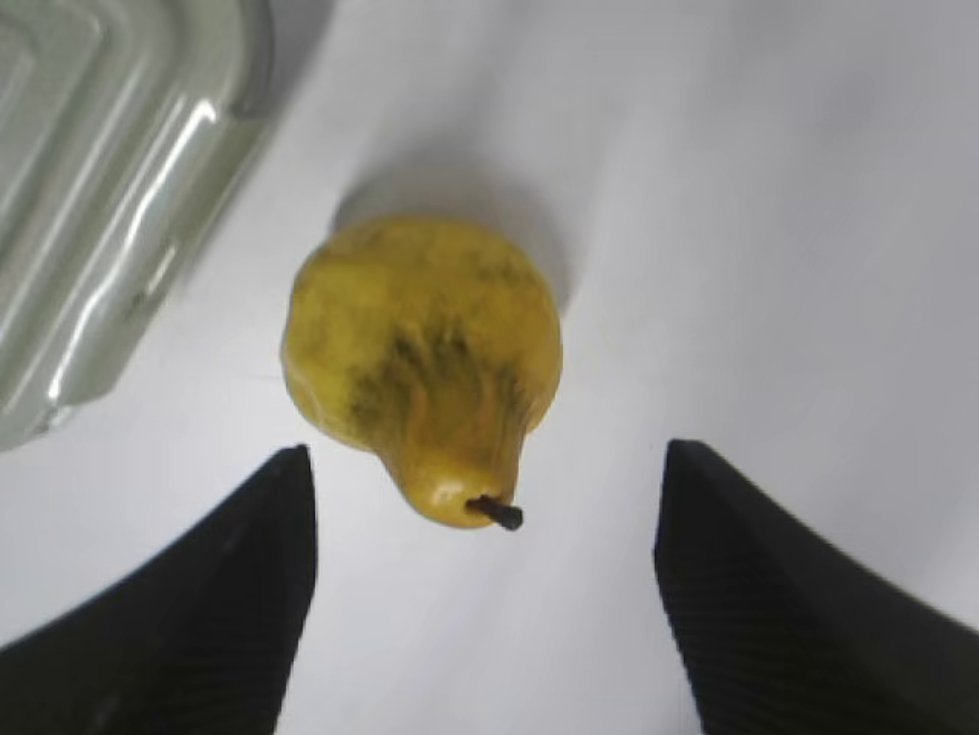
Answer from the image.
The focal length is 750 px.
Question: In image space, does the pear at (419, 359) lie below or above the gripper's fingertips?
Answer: above

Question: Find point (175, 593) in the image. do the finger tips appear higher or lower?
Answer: higher

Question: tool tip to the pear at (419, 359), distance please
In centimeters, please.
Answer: about 5.9 cm

